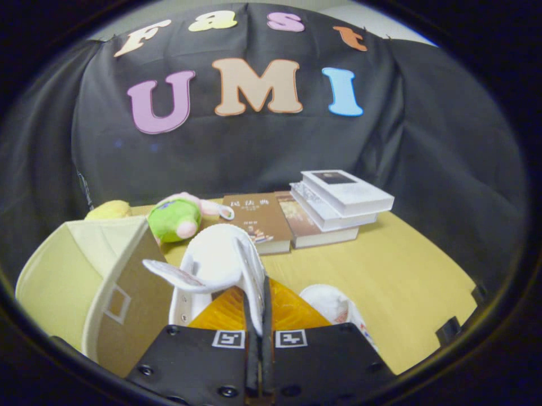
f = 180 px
| yellow wooden table position in the image | (403,270) |
| the spot at (383,131) ↔ the spot at (384,159) distance | 16.4 centimeters |
| the spot at (252,83) vs the spot at (276,317) nearer camera | the spot at (276,317) |
